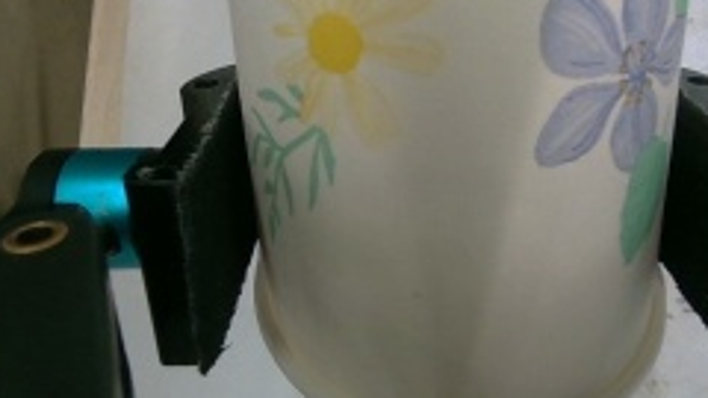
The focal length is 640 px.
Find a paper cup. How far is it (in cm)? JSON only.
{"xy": [455, 86], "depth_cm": 7.1}
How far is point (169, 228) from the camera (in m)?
0.08
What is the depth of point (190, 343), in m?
0.08
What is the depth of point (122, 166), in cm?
8.1
